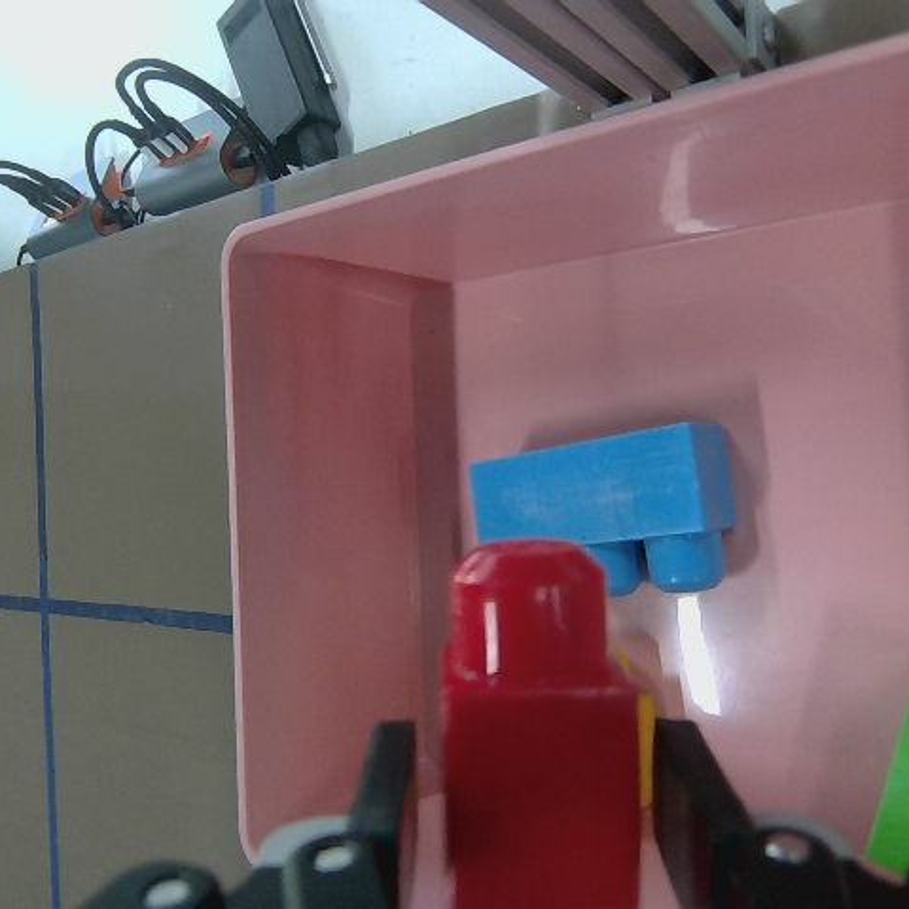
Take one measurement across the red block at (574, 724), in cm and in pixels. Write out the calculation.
True size ~ 3.2 cm
Endpoints: (444, 724), (646, 724)
Size in pixels = 646 - 444 = 202 px
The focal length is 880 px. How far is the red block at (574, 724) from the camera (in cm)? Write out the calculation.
Depth = focal length * true size / size in pixels = 880 * 3.2 / 202 = 13.9 cm
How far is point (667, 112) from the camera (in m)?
0.23
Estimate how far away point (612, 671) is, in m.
0.14
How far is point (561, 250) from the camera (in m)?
0.35
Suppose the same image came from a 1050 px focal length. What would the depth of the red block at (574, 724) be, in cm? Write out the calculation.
Depth = focal length * true size / size in pixels = 1050 * 3.2 / 202 = 16.6 cm
